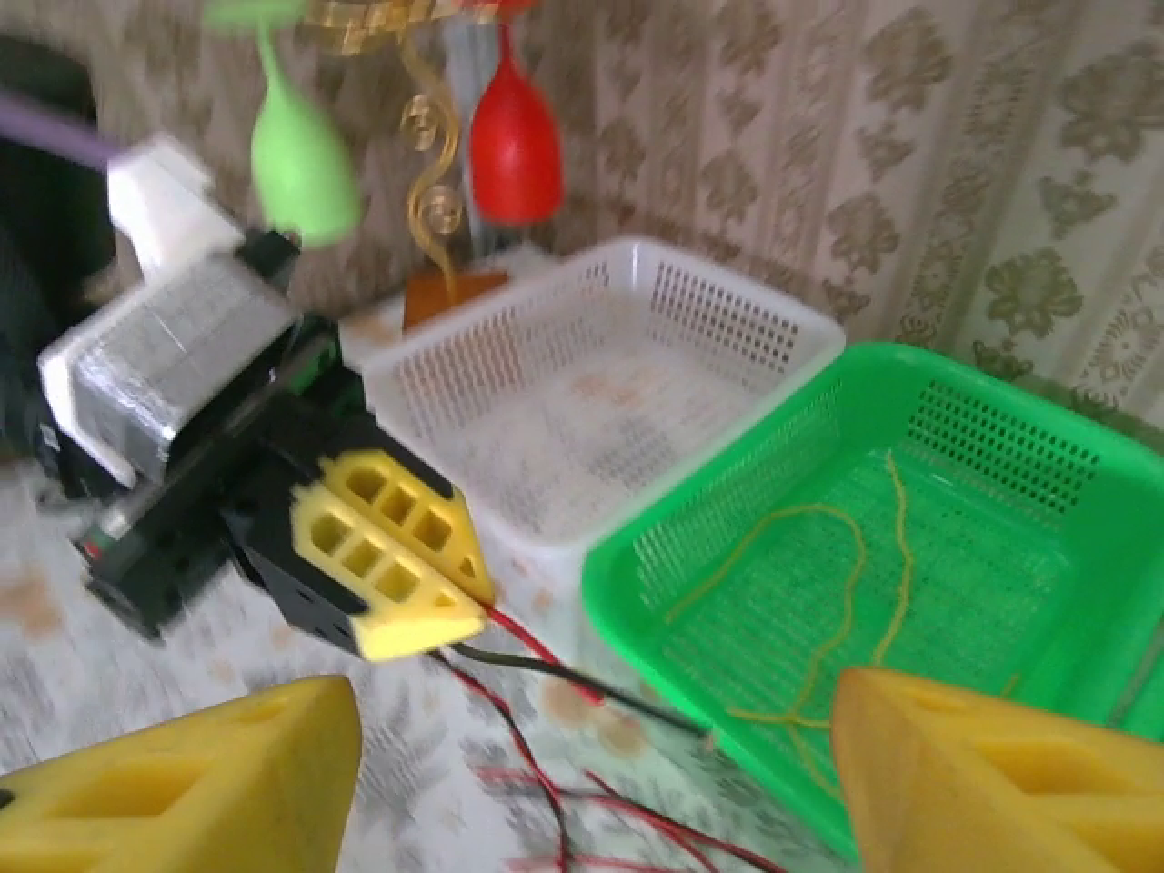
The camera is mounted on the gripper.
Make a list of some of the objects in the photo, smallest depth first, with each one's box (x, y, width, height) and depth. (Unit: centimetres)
- green plastic basket: [584, 344, 580, 513], 54.5 cm
- red spoon: [469, 22, 95, 204], 57.1 cm
- green spoon: [204, 0, 158, 247], 57.2 cm
- white plastic basket: [364, 238, 480, 346], 68.1 cm

